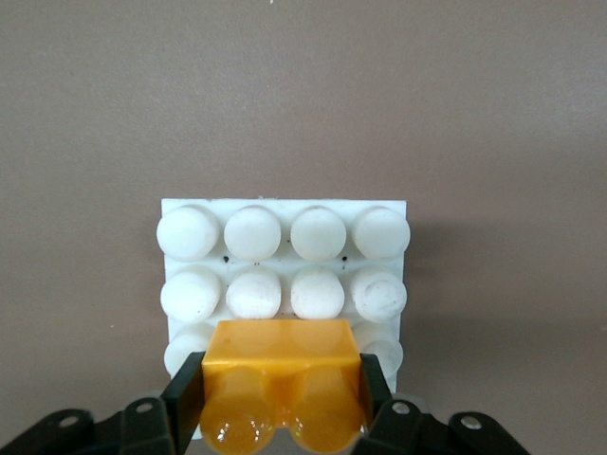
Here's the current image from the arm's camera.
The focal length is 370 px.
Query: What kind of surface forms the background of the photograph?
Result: A plain, brownish-grey surface.
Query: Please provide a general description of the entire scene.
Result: A black two-fingered gripper holds a glossy orange-yellow toy block at the bottom of the view. Behind it is a white toy block with rows of round studs, set against a plain brownish-grey surface. A soft shadow falls to the right of the white block.
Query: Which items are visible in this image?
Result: The image shows an orange-yellow toy block, a white studded toy block, and the black fingers of a gripper.
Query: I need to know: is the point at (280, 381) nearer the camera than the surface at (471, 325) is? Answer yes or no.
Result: Yes.
